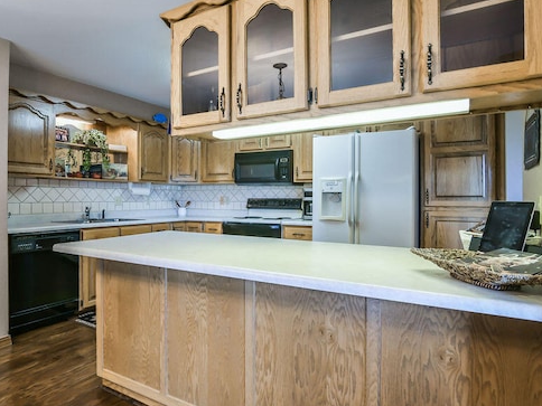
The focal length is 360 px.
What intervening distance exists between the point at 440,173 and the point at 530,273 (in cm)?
248

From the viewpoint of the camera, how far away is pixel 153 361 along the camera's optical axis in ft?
6.34

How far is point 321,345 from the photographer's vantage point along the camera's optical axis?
1.49 meters

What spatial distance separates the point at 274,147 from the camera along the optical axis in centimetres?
446

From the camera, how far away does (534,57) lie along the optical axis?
4.02 ft

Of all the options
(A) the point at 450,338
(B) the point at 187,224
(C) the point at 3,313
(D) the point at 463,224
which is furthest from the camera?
(B) the point at 187,224

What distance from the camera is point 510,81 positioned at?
1278 mm

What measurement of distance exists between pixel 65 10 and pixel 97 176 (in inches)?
78.8

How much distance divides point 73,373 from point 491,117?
3768 mm

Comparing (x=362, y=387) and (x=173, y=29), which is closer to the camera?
(x=362, y=387)

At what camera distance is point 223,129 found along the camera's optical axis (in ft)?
6.32

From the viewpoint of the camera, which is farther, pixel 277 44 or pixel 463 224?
pixel 463 224

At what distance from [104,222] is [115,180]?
56cm

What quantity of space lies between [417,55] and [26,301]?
3.40 meters

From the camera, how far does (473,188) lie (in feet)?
10.7

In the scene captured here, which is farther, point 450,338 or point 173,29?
point 173,29

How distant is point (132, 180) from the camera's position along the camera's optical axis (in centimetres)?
441

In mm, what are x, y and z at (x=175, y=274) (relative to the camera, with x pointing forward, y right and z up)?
(1842, -501, -372)

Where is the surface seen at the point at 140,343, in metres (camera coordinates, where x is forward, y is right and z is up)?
(1.98, -0.74, -0.79)

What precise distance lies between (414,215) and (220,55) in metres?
2.22

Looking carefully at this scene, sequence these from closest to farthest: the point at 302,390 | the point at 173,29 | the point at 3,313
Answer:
1. the point at 302,390
2. the point at 173,29
3. the point at 3,313

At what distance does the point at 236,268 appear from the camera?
4.61 ft

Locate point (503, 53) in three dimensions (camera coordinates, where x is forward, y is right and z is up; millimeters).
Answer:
(1300, 790, 515)
